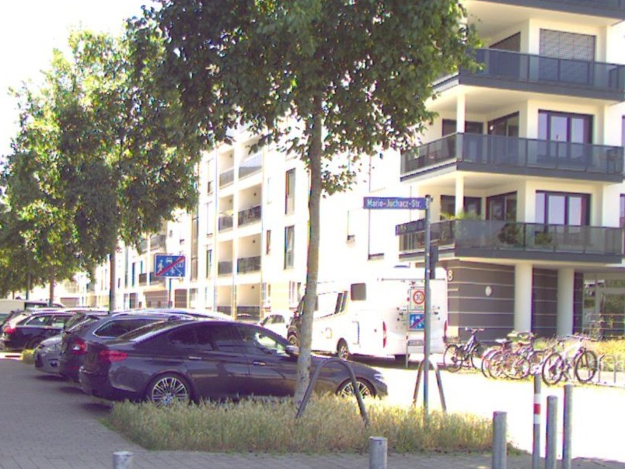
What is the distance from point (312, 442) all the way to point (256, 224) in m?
37.2

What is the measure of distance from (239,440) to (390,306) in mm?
15116

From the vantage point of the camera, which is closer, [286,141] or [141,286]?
[286,141]

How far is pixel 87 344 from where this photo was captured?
34.9ft

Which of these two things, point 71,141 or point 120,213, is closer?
point 71,141

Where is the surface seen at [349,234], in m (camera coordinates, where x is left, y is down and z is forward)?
(-1.52, 0.04, 35.29)

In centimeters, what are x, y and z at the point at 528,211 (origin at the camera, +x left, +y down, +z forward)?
(-762, -68, 3053)

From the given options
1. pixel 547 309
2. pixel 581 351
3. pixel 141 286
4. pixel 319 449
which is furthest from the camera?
pixel 141 286

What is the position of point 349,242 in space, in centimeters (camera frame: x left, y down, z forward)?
(-150, 37, 3528)

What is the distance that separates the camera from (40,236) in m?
20.9

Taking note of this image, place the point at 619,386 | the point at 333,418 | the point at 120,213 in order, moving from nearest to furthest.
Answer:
the point at 333,418
the point at 619,386
the point at 120,213

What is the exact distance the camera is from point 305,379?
30.4ft

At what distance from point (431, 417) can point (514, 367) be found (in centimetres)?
1036

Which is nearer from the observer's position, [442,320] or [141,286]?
[442,320]

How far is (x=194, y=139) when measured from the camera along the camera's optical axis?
1015cm

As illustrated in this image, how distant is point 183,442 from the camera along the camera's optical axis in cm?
793

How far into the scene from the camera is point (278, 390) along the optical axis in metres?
10.4

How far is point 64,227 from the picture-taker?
21835mm

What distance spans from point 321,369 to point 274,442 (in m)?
3.49

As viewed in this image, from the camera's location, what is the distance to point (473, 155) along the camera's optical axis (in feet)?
107

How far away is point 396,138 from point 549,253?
20.7m

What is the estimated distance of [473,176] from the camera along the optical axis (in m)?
31.0

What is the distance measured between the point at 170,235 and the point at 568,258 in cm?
3516
